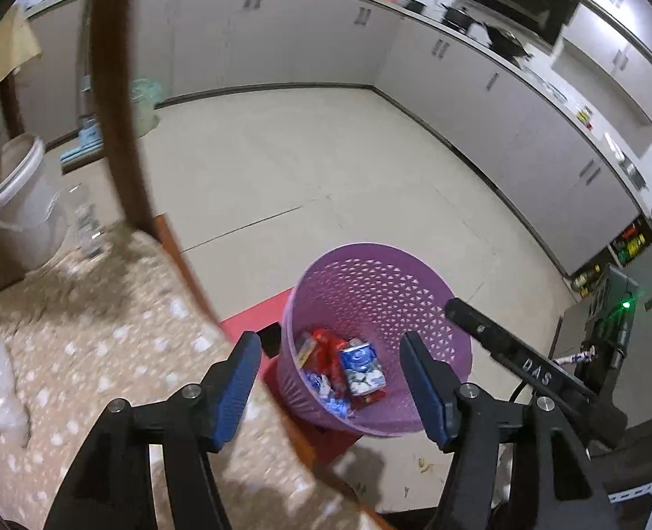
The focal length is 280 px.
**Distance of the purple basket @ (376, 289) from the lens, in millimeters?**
~380 millimeters

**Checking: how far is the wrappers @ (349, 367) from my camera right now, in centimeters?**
~39 centimeters

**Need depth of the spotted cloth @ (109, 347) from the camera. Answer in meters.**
~0.16 meters

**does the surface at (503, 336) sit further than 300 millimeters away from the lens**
No

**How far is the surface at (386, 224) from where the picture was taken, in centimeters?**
~99 centimeters

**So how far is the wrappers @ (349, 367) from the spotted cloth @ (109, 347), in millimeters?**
~325 millimeters

